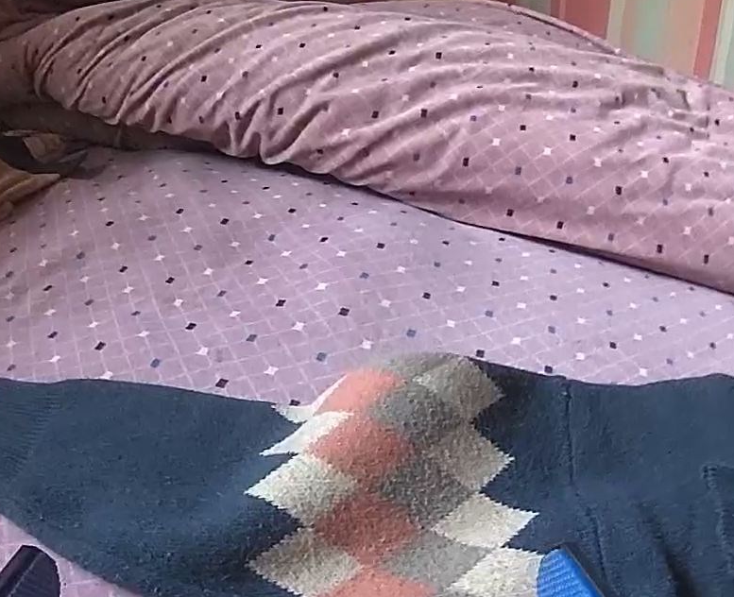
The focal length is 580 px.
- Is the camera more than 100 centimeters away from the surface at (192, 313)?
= No
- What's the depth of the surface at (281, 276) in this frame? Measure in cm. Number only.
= 49.6
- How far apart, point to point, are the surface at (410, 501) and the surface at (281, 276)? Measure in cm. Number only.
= 25.8
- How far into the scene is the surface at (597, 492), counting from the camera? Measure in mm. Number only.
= 299
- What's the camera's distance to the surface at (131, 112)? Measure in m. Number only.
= 0.665
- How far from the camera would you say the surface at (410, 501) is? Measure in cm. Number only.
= 29.1
